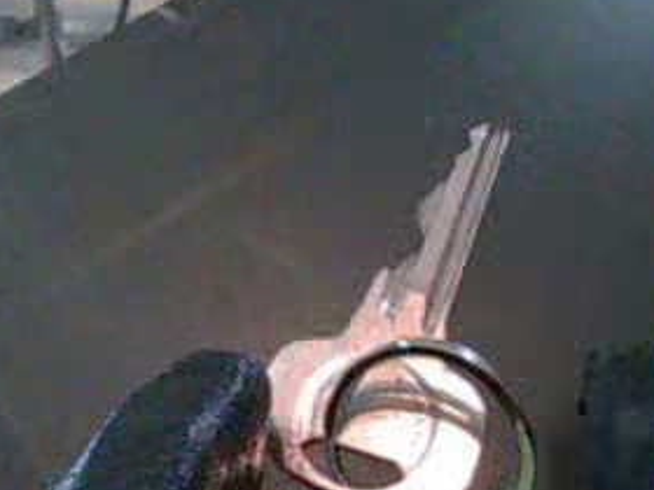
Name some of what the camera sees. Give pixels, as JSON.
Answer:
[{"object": "metal ring", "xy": [407, 388]}]

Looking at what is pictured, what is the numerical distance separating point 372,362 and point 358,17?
97mm

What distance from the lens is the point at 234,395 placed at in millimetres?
93

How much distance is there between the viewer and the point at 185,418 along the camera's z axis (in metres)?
0.08

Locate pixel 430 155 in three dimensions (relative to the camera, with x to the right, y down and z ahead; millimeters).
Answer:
(18, -16, 166)

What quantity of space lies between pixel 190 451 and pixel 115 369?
0.07 meters

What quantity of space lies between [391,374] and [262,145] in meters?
0.07

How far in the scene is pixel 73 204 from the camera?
161 millimetres

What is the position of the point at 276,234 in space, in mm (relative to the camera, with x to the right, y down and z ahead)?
(-8, -2, 157)

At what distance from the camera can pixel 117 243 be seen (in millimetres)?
156

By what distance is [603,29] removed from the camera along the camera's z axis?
187mm

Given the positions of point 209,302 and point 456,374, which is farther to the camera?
point 209,302

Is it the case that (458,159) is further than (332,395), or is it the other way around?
(458,159)

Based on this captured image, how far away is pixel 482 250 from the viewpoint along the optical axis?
0.15 m

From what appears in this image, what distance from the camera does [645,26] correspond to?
0.19 meters

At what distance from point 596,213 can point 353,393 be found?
7.2cm

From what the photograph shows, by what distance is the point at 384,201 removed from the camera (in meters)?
0.16
